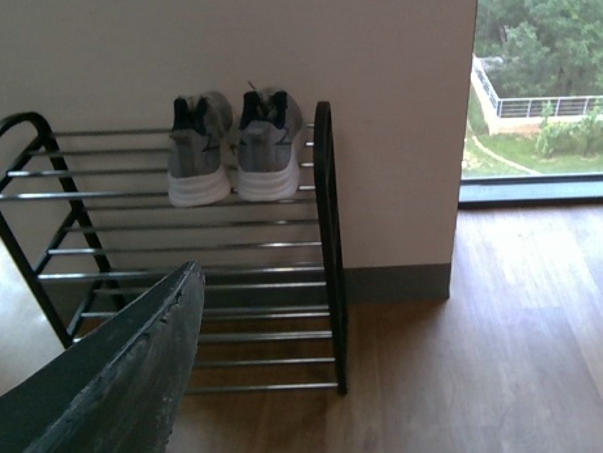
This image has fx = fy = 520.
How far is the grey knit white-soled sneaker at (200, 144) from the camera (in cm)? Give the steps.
Physical size ≈ 14.4 cm
Edge pixels: (199, 205), (201, 95)
Apparent size = √((201 - 199)² + (205 - 95)²) = 110 px
Depth = focal length × physical size / apparent size = 520 × 14.4 / 110 = 68.1 cm
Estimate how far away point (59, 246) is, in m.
0.864
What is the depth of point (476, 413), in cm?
88.8
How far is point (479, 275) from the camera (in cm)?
112.2
